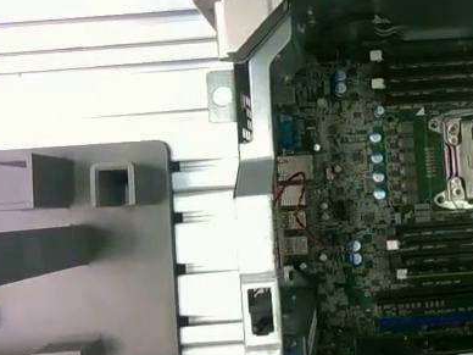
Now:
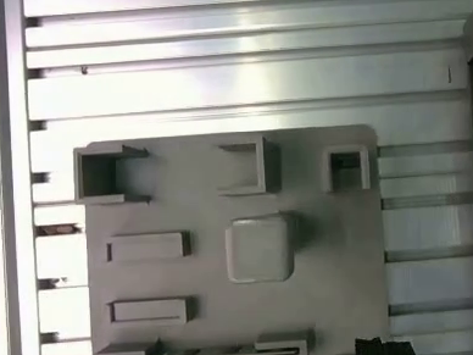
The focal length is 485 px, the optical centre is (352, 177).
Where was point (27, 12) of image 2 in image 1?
out of view
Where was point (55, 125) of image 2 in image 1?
out of view
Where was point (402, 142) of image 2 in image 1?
[195, 157]
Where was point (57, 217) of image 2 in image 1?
out of view
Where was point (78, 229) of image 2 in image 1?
out of view
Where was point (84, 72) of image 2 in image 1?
out of view
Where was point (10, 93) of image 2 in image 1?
out of view
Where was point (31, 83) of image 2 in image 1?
out of view
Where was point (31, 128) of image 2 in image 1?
out of view
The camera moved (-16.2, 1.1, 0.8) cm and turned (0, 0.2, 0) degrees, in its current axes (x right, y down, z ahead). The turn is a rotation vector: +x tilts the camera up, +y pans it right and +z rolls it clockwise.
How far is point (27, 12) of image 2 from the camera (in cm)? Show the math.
Same point in image 1: out of view, so can't triangulate
Estimated depth ≈ 36.3 cm
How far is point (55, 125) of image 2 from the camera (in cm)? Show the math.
Same point in image 1: out of view, so can't triangulate
Estimated depth ≈ 36.4 cm
